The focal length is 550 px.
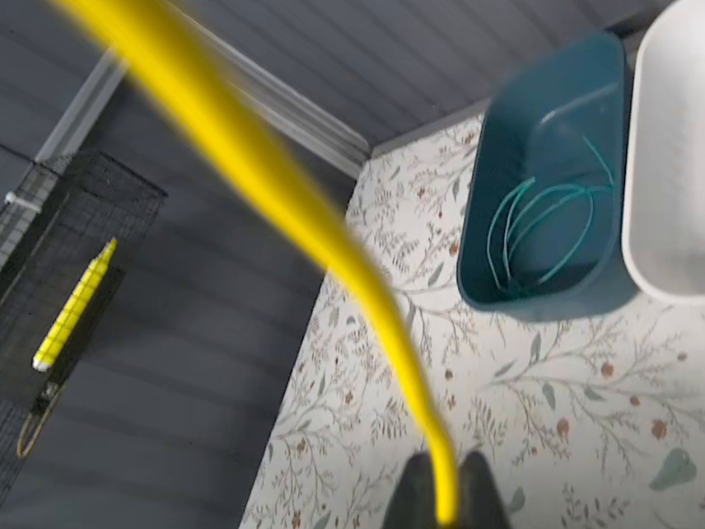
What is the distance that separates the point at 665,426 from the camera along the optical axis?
0.355 metres

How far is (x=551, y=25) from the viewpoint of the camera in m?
0.561

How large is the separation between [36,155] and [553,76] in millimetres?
602

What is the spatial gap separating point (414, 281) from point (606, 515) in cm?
33.0

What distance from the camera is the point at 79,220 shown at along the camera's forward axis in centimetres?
73.8

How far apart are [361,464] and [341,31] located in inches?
18.94

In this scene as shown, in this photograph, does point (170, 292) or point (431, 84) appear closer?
point (431, 84)

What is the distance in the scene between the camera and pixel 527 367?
1.546 ft

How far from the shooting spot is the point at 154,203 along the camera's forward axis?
78.7 centimetres

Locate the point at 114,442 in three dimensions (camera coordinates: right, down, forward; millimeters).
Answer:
(-271, 187, 760)

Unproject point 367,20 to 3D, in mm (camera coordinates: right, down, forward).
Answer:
(19, -286, 663)

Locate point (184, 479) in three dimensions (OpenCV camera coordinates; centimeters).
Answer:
(-19.9, 24.3, 80.0)

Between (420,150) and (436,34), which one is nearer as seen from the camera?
(436,34)

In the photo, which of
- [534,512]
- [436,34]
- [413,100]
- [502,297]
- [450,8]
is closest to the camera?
[534,512]

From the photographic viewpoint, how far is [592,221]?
45.9 centimetres

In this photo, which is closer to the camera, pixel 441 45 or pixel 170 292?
pixel 441 45

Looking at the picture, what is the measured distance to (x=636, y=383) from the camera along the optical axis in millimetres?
382

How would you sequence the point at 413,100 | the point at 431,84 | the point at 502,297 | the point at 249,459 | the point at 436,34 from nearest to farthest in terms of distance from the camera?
the point at 502,297, the point at 436,34, the point at 431,84, the point at 413,100, the point at 249,459

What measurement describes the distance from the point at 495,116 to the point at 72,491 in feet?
2.017

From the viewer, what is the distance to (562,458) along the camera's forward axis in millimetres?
415

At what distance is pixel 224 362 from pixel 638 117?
24.77 inches

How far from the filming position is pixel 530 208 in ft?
1.724

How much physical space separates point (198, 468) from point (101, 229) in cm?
31.0
